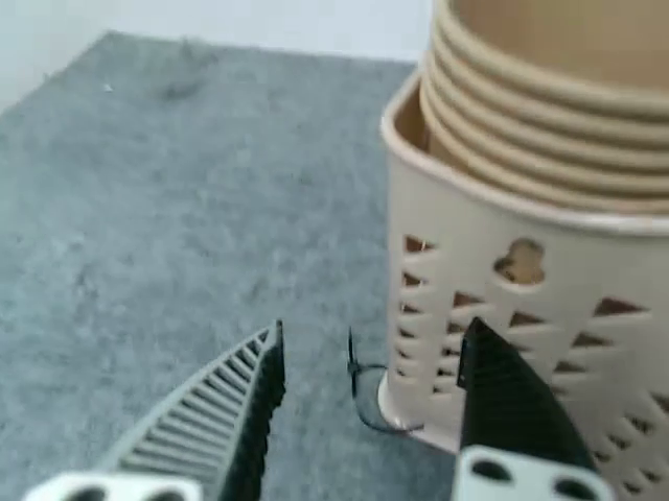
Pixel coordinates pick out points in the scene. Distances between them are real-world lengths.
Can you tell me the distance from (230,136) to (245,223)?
9.8 cm

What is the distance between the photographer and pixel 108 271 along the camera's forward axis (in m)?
0.28

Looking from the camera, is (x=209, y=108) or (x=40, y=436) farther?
(x=209, y=108)

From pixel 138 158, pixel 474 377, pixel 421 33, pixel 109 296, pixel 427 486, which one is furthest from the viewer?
pixel 421 33

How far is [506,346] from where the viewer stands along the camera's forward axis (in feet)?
0.37

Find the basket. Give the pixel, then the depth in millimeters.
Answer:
(502, 314), 135 millimeters

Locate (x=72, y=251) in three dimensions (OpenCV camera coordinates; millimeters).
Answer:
(-162, 1, 296)

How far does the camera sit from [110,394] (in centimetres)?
23.4

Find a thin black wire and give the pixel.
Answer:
(353, 368)

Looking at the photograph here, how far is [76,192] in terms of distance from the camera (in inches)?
13.02

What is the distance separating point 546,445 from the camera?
0.08 meters

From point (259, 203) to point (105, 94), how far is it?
0.671ft

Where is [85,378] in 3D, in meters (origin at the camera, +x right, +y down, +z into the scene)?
(-0.125, 0.065, 0.240)

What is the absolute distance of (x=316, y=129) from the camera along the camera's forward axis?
370mm

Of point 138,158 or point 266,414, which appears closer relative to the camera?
point 266,414

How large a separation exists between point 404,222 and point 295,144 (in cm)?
24.2

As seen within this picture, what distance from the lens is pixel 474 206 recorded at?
11.4 cm

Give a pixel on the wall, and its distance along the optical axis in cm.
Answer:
[272, 19], 48.9 cm

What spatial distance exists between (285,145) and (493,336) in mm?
271

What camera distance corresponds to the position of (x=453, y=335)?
15.6 cm
